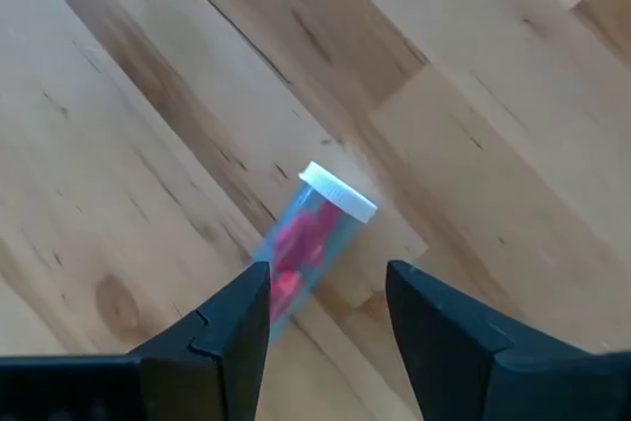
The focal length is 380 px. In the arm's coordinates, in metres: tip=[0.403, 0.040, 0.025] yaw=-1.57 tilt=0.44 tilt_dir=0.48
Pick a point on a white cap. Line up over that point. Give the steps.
White cap: pixel (323, 181)
Spot straight below the gripper: (345, 263)
Error right in the picture ≈ -0.006 m
Error up in the picture ≈ 0.029 m
Picture right, in the arm's axes = (cos(yaw), sin(yaw)) = (cos(-1.57), sin(-1.57)) = (0.001, -1.000)
Picture up, in the arm's axes = (-sin(yaw), cos(yaw)) = (1.000, 0.001)
Move = error right · picture right + error up · picture up = -0.006 · (0.001, -1.000) + 0.029 · (1.000, 0.001) = (0.029, 0.006) m
Target = tip + move = (0.403, 0.040) + (0.029, 0.006) = (0.432, 0.046) m
Distance to move = √(0.029² + 0.006²) = 0.030 m
Lined up before the move (within 0.02 m)? 0.030 ≥ 0.02, so no
